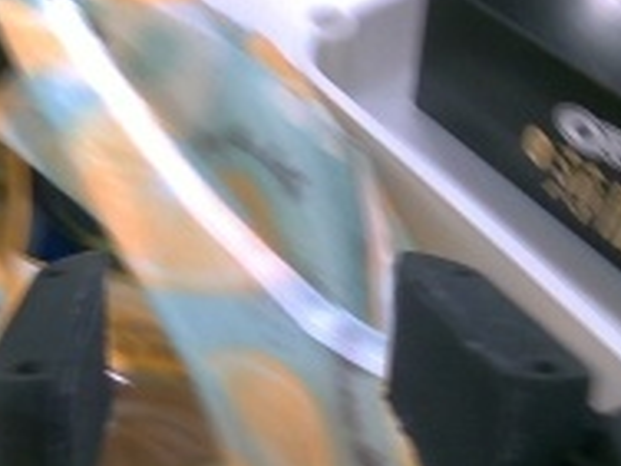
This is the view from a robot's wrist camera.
Nearer to camera: pixel <566, 332>, or pixel <497, 464>?
=> pixel <497, 464>
Calculate the distance from pixel <411, 51> to pixel <497, 464>. [cm] Roughly is fine. Digits only.
=> 23
How far away does pixel <411, 51> sit from the point where this was shot, in cm? Roughly is fine. Digits only.
=> 28
Does pixel <170, 408> lie farther from the camera than pixel <24, 365>?
=> yes
